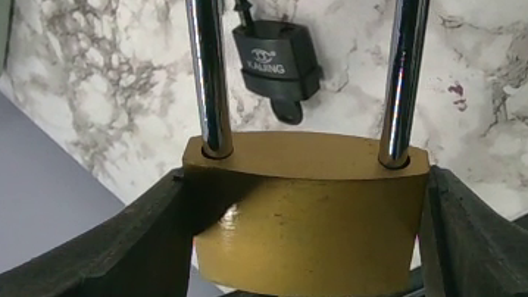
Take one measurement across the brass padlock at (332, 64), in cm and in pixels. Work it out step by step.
Real size: about 4.6 cm
Edge pixels: (194, 64), (419, 64)
Size in the image = 419 - 194 = 225 px
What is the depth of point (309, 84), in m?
0.393
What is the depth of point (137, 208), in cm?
11.7
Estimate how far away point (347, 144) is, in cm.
14.1
